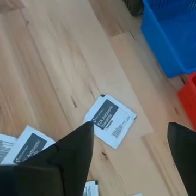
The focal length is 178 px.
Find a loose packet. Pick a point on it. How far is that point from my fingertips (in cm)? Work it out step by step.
Where the fingertips would meet: pixel (131, 128), depth ≈ 10.9 cm
Loose packet: pixel (110, 121), depth ≈ 23.0 cm
Forward = object depth − fingertip depth = 23.0 − 10.9 = 12.1 cm
Right of the fingertips ≈ -1.6 cm
Down from the fingertips ≈ 1.1 cm
Total distance = √(forward² + right² + down²) = √(12.1² + (-1.6)² + 1.1²) = 12.3 cm
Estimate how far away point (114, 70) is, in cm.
25.1
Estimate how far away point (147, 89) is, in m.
0.253
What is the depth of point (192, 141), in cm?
7.9
